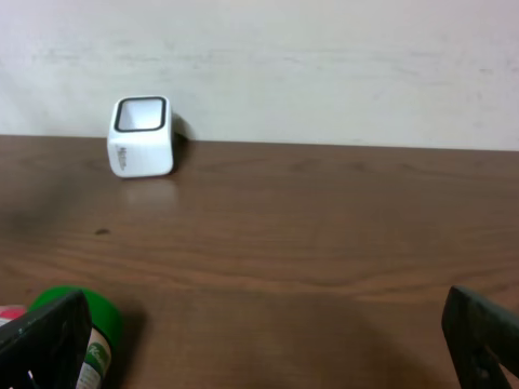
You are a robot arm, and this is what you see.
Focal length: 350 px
From the fingertips, the distance to the scanner comes to 43.4 cm.
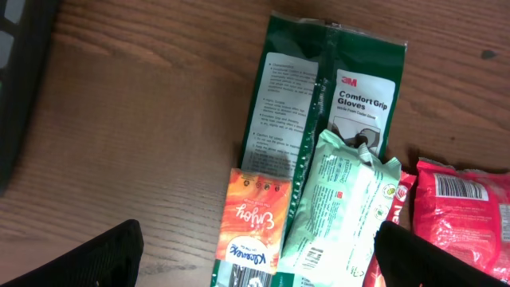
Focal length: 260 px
From the fingertips, the distance to the orange tissue packet at (255, 223) comes to 11.0 cm.
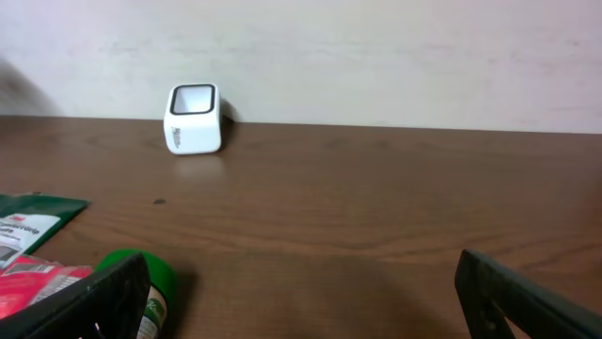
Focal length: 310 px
From the fingertips, the distance to the green-lidded jar comes to 18.5 cm.
